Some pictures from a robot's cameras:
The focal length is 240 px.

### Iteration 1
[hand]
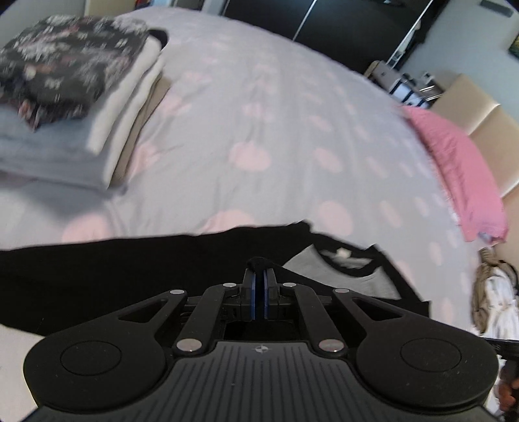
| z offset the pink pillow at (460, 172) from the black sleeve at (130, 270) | 45.9 cm |
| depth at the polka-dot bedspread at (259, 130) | 41.9 cm |

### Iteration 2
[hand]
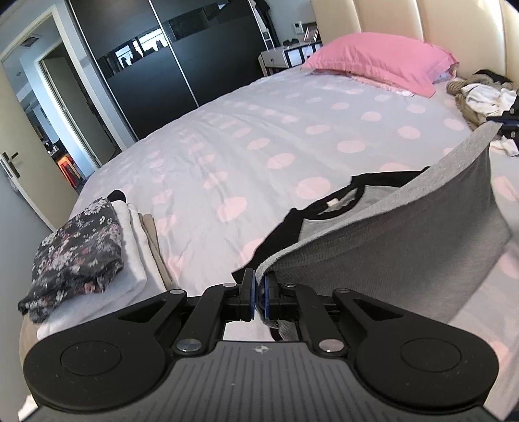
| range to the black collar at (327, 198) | 41.4 cm |
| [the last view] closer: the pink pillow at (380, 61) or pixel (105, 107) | the pink pillow at (380, 61) |

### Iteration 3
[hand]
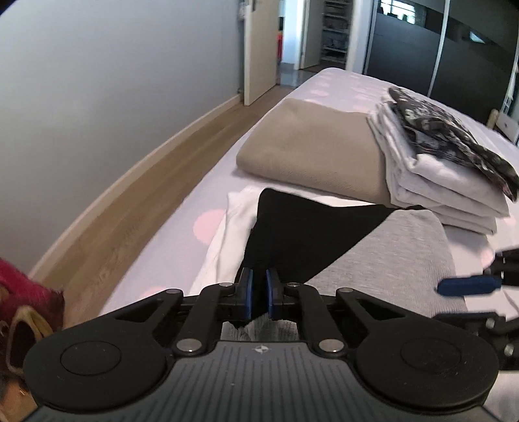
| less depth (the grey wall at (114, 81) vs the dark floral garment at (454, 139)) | the dark floral garment |
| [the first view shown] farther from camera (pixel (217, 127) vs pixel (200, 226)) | pixel (217, 127) |
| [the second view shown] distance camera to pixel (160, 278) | 35.3 cm |
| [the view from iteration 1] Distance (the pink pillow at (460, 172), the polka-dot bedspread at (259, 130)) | 79.5 cm |
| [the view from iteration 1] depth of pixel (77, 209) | 21.4 cm |
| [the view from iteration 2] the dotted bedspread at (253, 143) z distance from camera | 67.6 cm |
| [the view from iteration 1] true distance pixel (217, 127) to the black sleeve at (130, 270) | 26.9 cm |
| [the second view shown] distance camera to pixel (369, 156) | 47.5 cm |
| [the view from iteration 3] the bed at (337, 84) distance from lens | 89.8 cm |
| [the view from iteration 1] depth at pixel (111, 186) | 24.6 cm |
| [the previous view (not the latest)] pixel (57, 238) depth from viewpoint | 35.1 cm |
